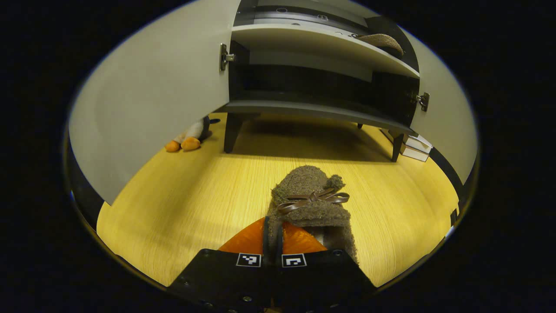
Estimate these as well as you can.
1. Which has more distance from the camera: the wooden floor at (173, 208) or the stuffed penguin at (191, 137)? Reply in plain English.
From the camera's viewpoint, the farther of the stuffed penguin at (191, 137) and the wooden floor at (173, 208) is the stuffed penguin.
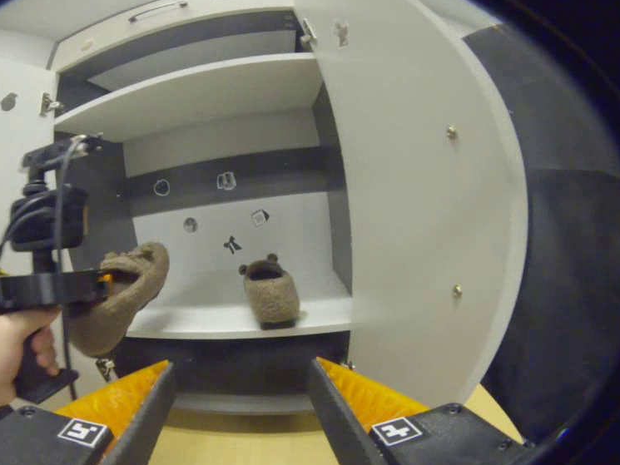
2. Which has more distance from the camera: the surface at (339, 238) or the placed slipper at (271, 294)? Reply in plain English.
From the camera's viewpoint, the farther of the placed slipper at (271, 294) and the surface at (339, 238) is the surface at (339, 238).
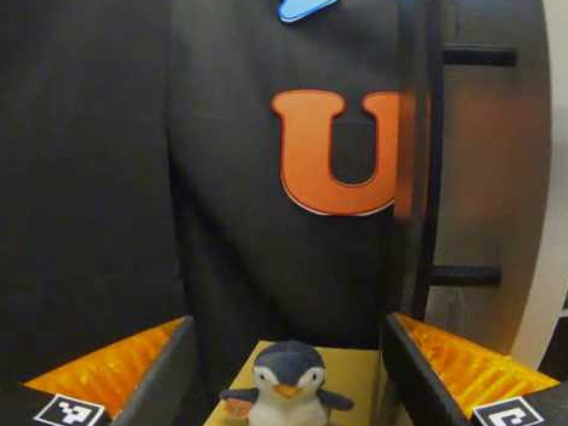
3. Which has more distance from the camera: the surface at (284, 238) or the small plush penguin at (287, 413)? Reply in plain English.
From the camera's viewpoint, the farther of the small plush penguin at (287, 413) and the surface at (284, 238) is the surface at (284, 238).
